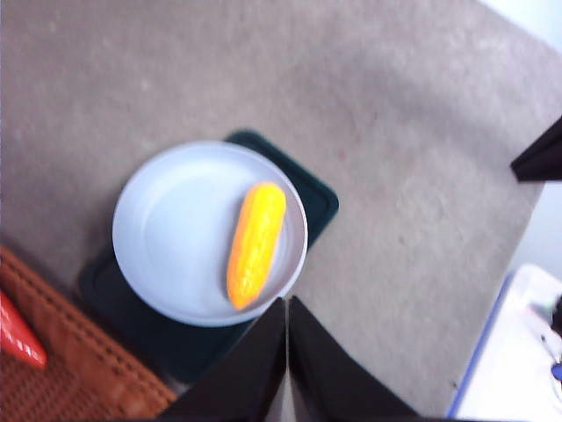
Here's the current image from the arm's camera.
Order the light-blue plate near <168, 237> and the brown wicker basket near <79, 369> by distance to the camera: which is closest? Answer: brown wicker basket
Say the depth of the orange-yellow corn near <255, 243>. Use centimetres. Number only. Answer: 42
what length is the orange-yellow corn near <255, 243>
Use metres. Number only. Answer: 0.15
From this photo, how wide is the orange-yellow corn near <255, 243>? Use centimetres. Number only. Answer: 5
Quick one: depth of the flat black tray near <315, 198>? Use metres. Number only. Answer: 0.50
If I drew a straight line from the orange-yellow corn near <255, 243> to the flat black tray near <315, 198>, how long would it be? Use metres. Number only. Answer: 0.12
